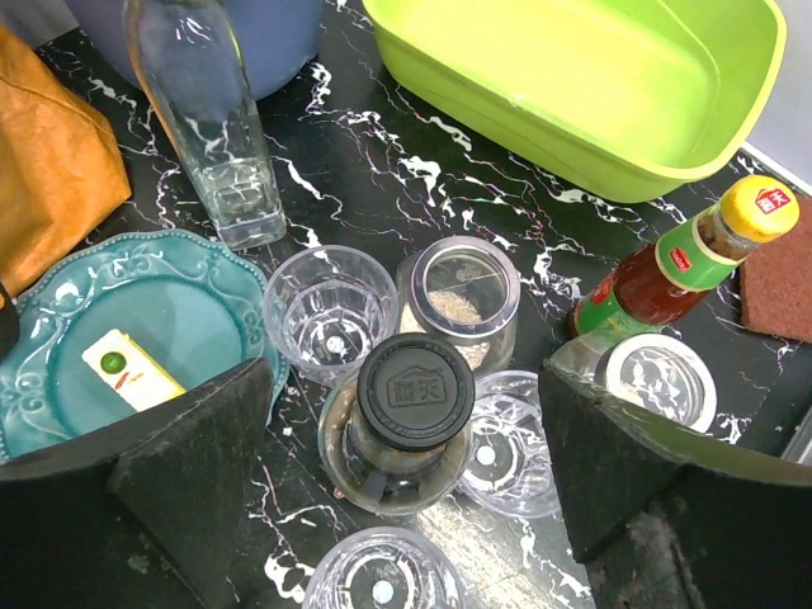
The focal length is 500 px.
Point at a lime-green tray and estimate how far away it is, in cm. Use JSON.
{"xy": [629, 95], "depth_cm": 51.5}
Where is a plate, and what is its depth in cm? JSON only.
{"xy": [173, 288], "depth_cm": 38.5}
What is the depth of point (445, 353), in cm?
13.2
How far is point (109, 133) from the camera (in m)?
0.419
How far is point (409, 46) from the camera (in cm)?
41.2
